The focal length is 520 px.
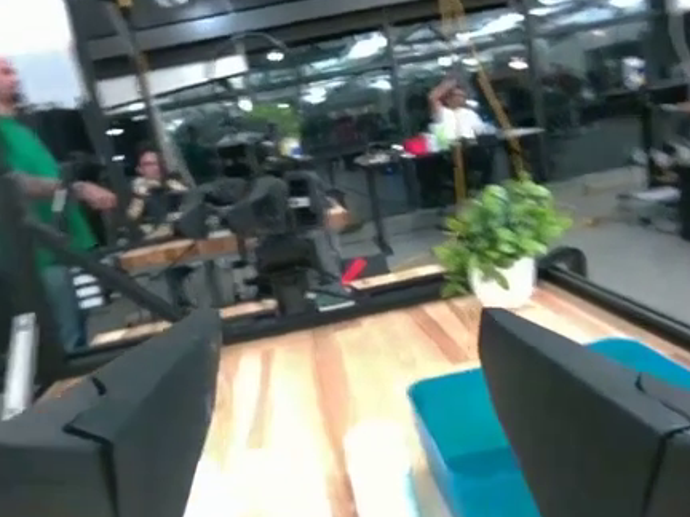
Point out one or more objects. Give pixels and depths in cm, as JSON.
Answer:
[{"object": "basket", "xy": [463, 422], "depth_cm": 42.6}]

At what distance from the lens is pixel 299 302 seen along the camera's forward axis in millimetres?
768

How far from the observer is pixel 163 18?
370.2cm

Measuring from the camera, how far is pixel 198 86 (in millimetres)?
3855

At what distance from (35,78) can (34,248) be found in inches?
118.60

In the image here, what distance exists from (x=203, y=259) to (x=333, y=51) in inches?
109.89

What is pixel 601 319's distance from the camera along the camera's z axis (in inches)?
24.55

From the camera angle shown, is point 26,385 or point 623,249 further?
point 623,249

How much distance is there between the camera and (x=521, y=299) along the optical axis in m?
0.694

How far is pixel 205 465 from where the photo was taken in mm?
475

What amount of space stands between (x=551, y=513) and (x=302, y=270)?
681mm

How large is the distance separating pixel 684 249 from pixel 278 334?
323.5 centimetres

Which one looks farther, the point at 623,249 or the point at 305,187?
the point at 623,249

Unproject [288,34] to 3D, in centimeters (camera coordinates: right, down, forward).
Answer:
(-43.2, -169.7, 386.8)

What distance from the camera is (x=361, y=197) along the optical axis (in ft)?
13.613

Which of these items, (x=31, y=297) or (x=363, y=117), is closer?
(x=31, y=297)

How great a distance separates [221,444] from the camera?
0.504 meters

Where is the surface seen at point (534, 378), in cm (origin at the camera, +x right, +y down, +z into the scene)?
(3.1, 2.0, 8.7)
